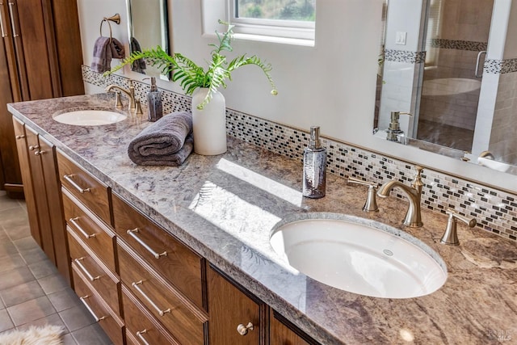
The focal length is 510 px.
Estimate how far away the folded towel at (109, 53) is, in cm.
272.9
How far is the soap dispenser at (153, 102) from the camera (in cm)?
225.6
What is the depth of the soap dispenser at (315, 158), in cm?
142.4
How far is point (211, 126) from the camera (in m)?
1.811
